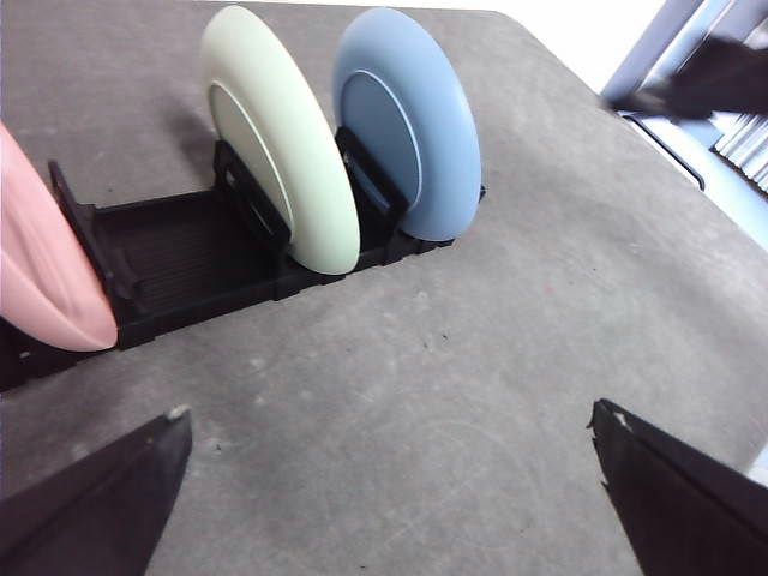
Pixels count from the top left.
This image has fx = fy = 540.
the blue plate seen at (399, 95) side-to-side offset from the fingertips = Right by 3 mm.
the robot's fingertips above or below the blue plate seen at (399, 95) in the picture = Below.
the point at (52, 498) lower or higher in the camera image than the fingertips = Lower.
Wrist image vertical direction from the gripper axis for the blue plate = Up.
